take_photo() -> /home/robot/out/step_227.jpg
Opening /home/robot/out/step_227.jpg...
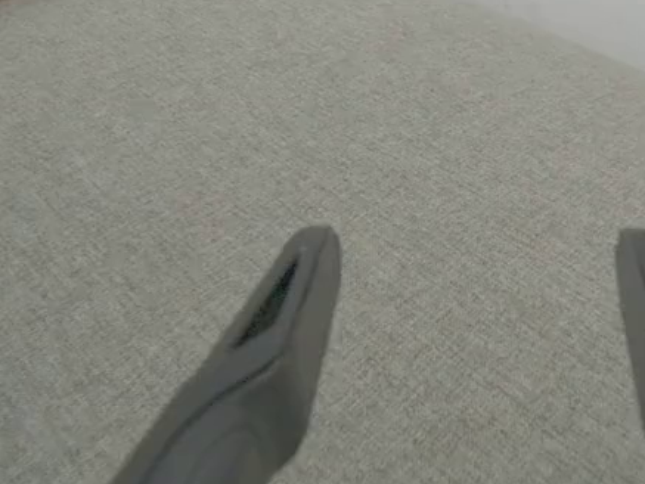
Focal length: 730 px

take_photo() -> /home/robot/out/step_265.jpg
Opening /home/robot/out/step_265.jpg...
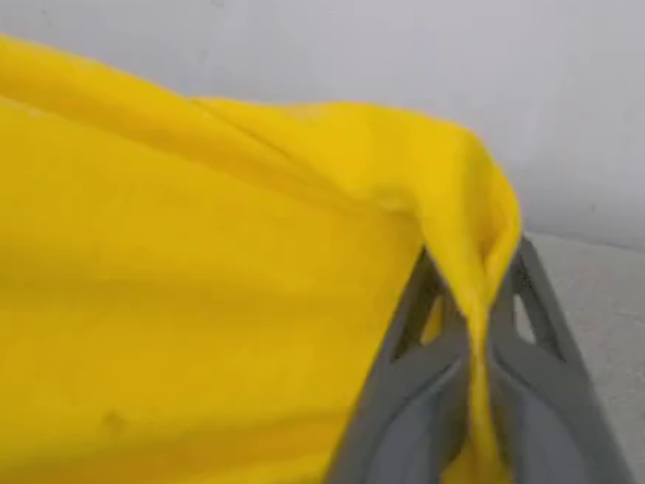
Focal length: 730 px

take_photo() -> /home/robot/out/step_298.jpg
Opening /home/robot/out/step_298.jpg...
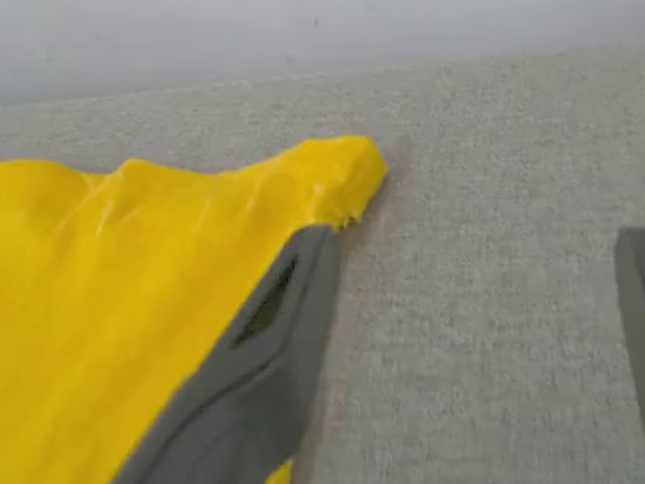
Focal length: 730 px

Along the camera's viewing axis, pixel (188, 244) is 273 millimeters out.
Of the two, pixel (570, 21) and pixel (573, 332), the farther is pixel (570, 21).
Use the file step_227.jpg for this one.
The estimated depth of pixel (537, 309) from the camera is 204 millimeters.
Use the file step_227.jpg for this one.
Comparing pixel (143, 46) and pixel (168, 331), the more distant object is pixel (143, 46).
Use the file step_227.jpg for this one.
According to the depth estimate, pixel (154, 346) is 209 millimeters from the camera.
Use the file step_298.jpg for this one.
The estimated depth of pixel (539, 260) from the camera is 222 millimeters.
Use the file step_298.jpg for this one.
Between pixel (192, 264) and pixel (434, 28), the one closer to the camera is pixel (192, 264).
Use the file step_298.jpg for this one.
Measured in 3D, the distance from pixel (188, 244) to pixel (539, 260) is 124 millimeters.
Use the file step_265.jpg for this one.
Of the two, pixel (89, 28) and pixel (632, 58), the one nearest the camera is pixel (632, 58).
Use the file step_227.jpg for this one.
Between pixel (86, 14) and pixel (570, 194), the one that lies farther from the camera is pixel (86, 14).
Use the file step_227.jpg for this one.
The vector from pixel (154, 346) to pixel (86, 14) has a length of 214 millimeters.
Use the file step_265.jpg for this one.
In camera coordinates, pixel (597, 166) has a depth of 482 millimeters.
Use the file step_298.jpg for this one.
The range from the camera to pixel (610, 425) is 187 millimeters.
